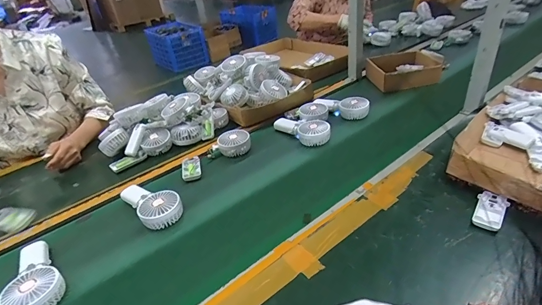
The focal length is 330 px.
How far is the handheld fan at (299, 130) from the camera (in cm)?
94.7
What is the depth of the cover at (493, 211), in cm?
63.1
